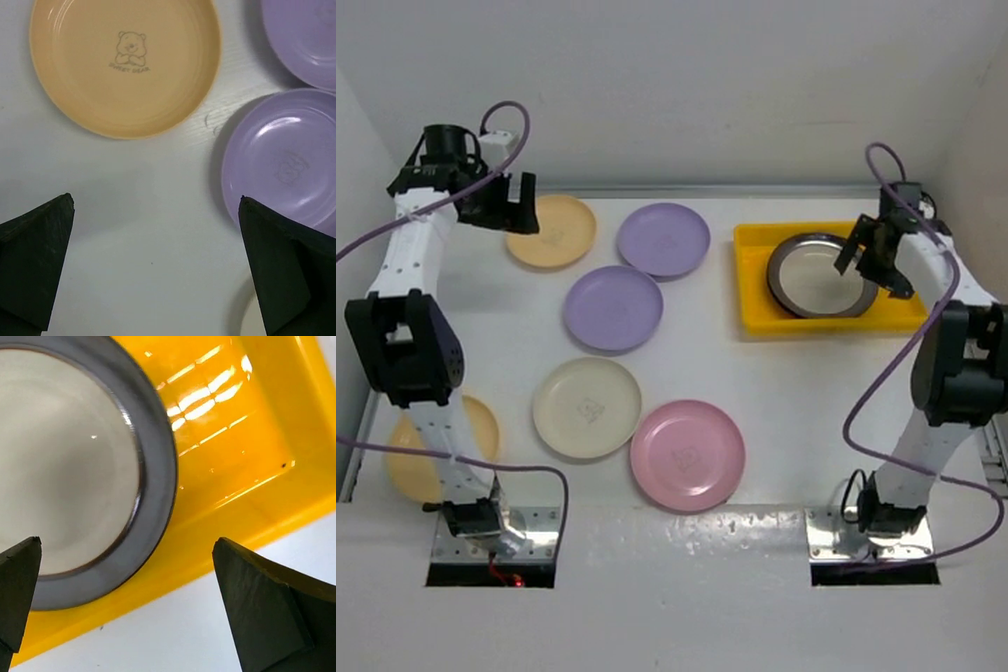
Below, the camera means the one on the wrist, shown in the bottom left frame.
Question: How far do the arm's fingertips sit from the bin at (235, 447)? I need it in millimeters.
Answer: Approximately 132 millimeters.

